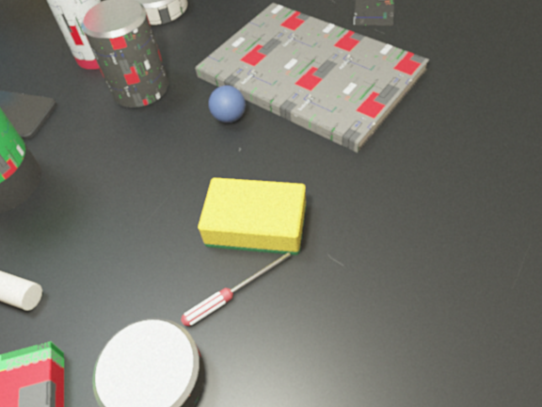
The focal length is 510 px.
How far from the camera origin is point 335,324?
0.446 metres

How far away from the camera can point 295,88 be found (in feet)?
1.995

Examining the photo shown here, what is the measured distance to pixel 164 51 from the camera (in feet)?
2.288

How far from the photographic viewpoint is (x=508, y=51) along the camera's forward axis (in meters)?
0.638

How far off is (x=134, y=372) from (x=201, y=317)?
77 millimetres

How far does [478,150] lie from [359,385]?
0.290 m

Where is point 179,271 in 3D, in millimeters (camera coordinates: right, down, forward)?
(-89, 66, 490)

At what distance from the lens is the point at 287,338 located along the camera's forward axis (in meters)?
0.442

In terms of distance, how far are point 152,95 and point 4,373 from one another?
350 millimetres

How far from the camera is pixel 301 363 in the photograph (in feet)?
1.406

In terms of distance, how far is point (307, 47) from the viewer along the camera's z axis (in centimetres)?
65.2

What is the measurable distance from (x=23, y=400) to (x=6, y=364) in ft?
0.126

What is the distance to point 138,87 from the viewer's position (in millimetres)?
605

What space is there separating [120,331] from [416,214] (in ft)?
0.979

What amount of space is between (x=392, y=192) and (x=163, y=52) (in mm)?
380

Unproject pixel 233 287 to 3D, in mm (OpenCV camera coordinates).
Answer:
(-34, 77, 467)

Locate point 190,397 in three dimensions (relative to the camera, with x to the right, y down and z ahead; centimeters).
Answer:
(-6.2, 15.0, 39.5)

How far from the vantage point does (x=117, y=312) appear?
0.471 meters
